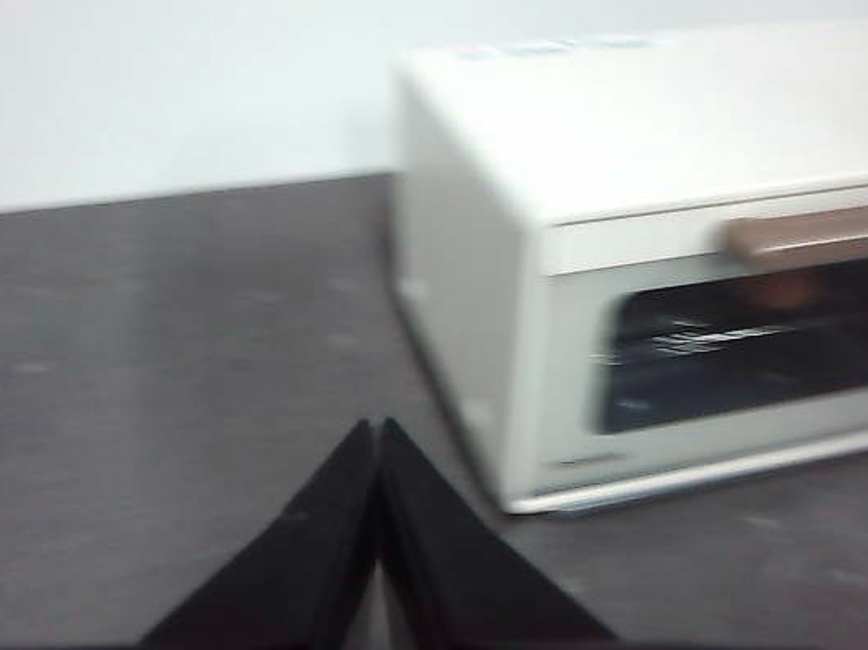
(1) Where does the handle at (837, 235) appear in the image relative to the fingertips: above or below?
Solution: Above.
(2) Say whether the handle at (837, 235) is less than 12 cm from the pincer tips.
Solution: No.
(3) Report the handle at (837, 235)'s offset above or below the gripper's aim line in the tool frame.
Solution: Down by 2.0 cm.
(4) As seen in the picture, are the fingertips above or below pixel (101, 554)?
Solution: Above.
